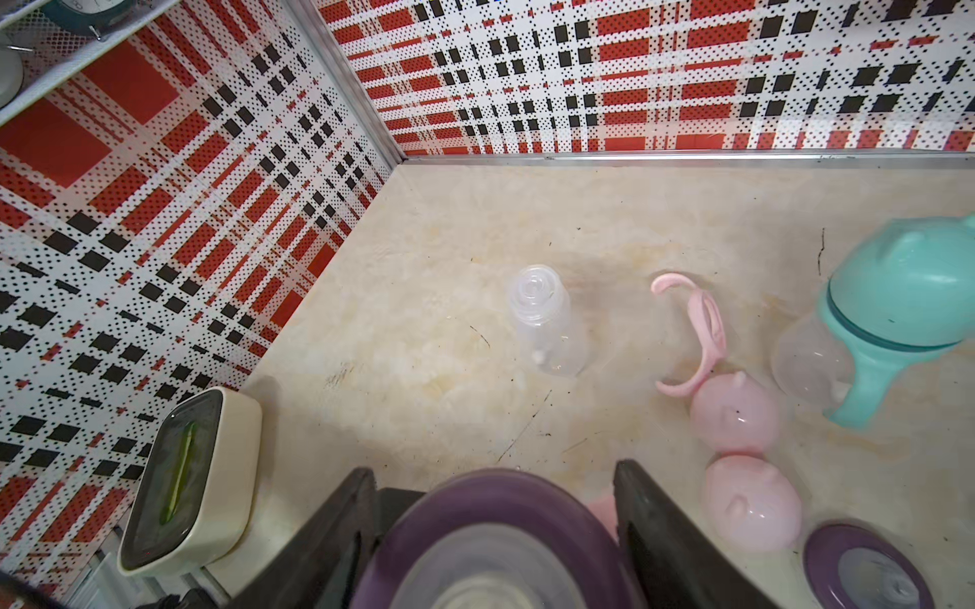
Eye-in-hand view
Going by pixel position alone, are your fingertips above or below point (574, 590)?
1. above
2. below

1.

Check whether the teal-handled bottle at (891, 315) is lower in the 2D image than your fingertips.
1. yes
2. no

2.

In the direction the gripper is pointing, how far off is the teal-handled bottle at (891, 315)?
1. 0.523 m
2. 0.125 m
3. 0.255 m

2.

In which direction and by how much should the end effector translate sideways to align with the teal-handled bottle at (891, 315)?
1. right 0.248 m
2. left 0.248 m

1.

